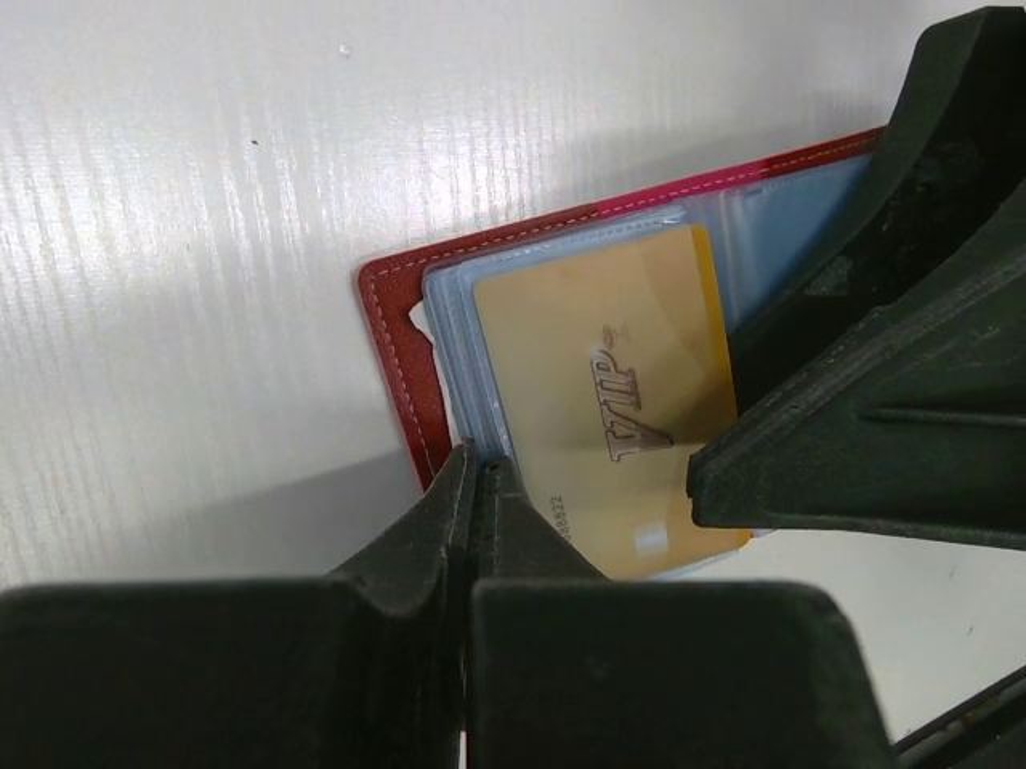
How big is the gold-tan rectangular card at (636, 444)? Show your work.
Physical span ≈ 8.3 cm
Opposite edges: (587, 254), (668, 567)
Span in pixels = √((668 − 587)² + (567 − 254)²) = 323 px
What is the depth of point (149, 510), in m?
0.127
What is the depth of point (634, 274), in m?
0.146
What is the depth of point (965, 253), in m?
0.109
